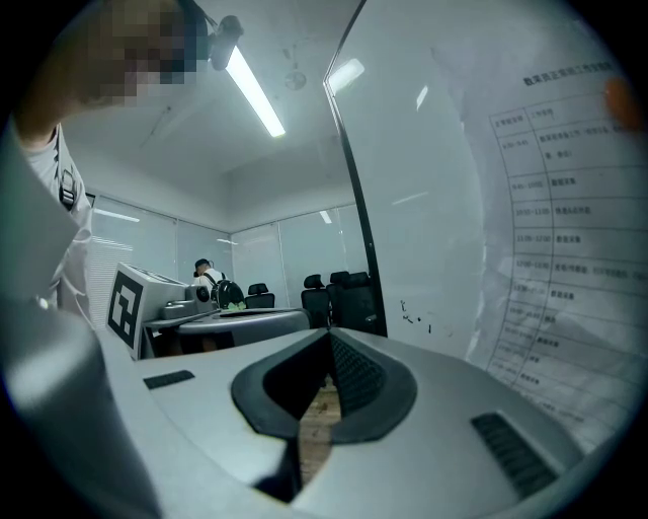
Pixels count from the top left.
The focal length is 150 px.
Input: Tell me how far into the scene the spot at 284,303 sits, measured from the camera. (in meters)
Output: 2.533 meters
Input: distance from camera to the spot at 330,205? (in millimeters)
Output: 2544 millimeters
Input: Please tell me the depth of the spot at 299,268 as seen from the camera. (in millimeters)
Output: 2540 millimeters
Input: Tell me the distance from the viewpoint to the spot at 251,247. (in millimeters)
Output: 2717 millimeters
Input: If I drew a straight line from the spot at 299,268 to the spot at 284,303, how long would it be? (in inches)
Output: 26.8 inches
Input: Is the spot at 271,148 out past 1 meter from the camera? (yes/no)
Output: yes
